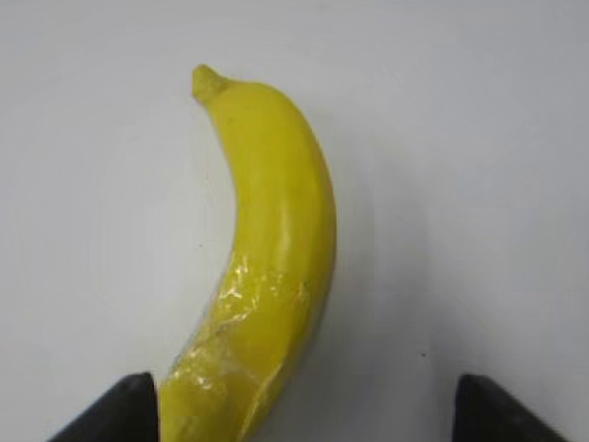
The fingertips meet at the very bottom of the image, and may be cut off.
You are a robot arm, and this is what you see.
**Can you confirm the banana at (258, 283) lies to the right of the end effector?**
no

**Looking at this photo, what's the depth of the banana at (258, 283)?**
20.1 cm

